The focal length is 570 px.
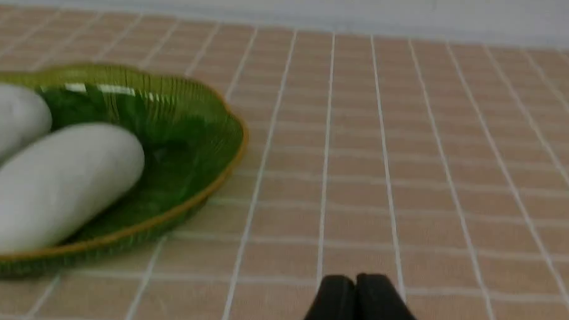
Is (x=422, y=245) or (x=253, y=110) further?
(x=253, y=110)

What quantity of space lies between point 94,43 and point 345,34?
26.6 cm

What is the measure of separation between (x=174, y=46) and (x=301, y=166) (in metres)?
0.253

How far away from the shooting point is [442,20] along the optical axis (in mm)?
709

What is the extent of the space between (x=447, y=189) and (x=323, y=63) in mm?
222

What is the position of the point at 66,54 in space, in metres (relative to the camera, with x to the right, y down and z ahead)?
(-0.208, -0.101, 0.573)

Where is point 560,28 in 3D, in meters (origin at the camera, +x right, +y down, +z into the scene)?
(0.348, -0.167, 0.697)

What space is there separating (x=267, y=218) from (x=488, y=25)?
48.4cm

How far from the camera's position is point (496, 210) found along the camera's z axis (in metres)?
0.370

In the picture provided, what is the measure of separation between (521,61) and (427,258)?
1.087 ft

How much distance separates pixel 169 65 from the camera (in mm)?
555

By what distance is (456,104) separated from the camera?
493mm

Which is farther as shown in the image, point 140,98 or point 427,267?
point 140,98

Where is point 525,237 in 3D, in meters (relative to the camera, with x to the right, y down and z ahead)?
(0.152, 0.049, 0.348)

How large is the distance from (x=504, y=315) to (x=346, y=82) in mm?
285

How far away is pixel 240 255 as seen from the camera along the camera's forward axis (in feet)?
1.094

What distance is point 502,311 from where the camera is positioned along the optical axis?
0.298 meters

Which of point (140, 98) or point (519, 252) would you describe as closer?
point (519, 252)

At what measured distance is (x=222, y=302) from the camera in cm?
30.3

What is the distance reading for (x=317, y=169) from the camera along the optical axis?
408 millimetres

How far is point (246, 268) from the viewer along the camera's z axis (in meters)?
0.325
